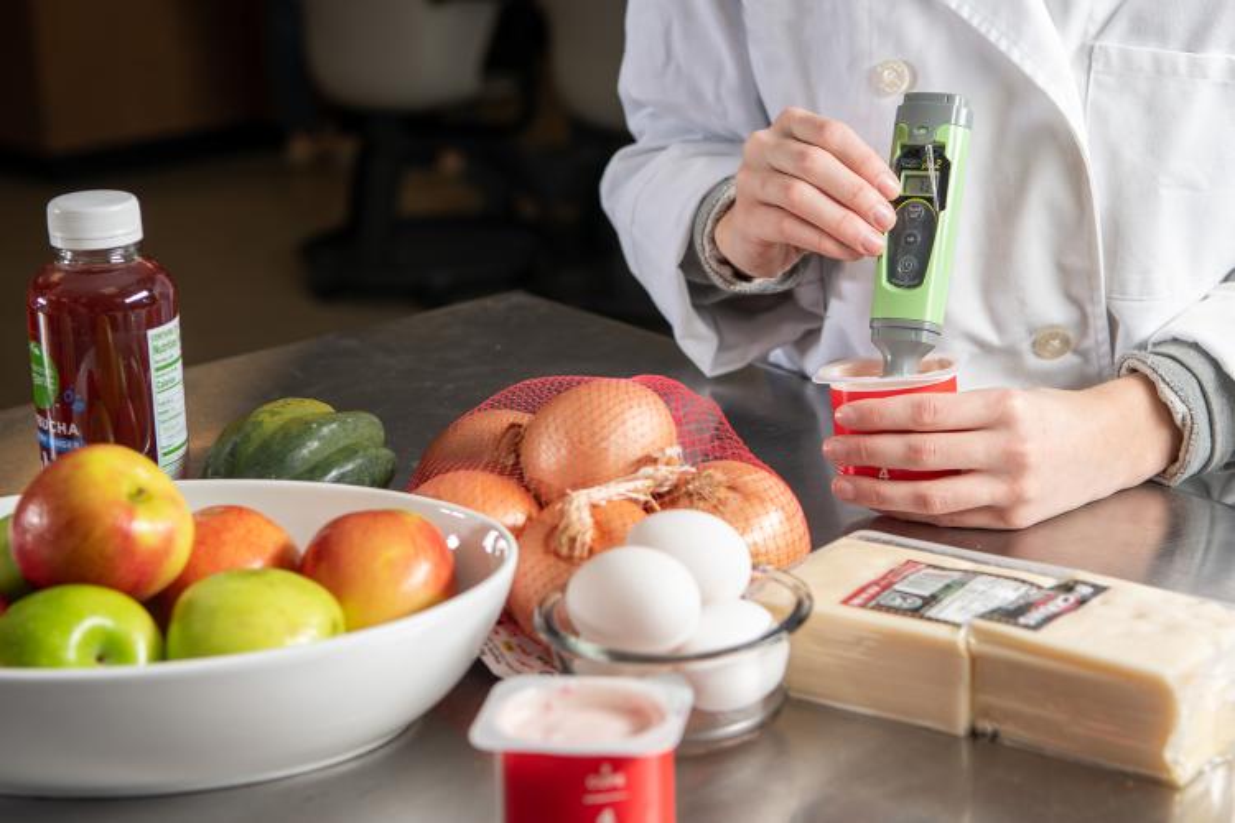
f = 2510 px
So how far away from us is the glass bowl of eggs seen at x=684, y=623 in this picture? 95.5cm
Give the 3D distance separating the glass bowl of eggs seen at x=684, y=623 and the red mesh bag of onions seen at x=603, y=474. 16.9cm
Say the depth of point x=1194, y=374. 124.9cm
Find which of the red mesh bag of onions seen at x=603, y=474 and point x=664, y=358 lies farther from the camera. point x=664, y=358
please estimate depth for the block of cheese seen at x=878, y=644 100.8cm
